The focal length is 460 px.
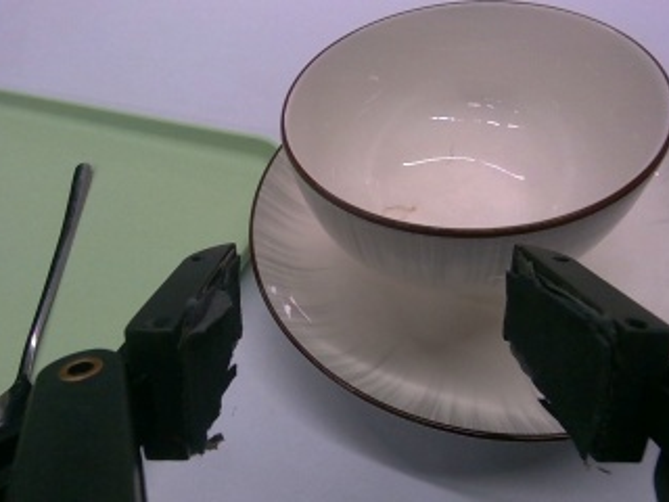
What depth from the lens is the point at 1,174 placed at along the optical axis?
0.947ft

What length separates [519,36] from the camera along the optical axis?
0.577 feet

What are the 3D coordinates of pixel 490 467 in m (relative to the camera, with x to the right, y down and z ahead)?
(0.052, 0.072, 0.150)

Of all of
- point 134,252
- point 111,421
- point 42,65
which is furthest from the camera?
point 42,65

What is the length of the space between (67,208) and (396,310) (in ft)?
0.65

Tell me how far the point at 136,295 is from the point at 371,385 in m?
0.12

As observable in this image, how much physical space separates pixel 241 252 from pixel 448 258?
0.377ft

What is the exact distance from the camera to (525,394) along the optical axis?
0.15 meters

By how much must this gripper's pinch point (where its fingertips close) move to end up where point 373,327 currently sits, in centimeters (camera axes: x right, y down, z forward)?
(0.6, 2.3, 6.3)

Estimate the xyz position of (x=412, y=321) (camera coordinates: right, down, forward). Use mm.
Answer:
(31, 27, 178)

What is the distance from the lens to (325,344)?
16.6 cm

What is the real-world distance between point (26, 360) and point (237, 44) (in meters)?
0.25

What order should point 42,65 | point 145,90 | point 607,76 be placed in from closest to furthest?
point 607,76, point 145,90, point 42,65

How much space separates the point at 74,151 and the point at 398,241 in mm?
249

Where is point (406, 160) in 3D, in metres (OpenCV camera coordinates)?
(0.031, -0.039, 0.193)

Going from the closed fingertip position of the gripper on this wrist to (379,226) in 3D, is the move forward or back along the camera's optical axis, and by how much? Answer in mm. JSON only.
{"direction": "forward", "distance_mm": 19}

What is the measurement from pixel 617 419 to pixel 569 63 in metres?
0.14

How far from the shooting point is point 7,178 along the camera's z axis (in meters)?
0.28

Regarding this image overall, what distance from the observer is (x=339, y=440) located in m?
0.16

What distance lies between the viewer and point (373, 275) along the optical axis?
0.19 m

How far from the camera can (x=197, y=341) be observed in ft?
0.24

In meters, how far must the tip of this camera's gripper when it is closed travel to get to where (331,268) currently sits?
0.08

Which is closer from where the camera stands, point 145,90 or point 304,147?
point 304,147

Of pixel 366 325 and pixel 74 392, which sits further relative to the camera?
pixel 366 325

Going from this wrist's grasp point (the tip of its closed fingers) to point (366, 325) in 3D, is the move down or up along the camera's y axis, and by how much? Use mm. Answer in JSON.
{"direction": "down", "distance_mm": 22}

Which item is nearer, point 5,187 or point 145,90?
point 5,187

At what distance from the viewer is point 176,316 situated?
0.234 feet
